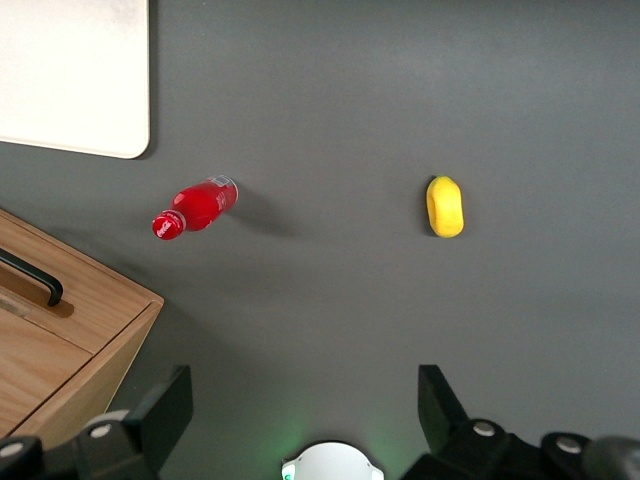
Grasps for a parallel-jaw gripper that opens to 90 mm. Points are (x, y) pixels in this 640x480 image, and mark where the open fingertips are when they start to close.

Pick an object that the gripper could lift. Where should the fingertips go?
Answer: [[421, 209], [463, 203]]

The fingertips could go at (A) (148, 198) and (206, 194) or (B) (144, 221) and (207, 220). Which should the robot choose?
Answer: B

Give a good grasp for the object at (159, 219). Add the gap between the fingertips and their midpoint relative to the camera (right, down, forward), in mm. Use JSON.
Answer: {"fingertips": [[166, 197], [196, 234]], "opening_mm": 50, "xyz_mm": [-153, -26, 413]}

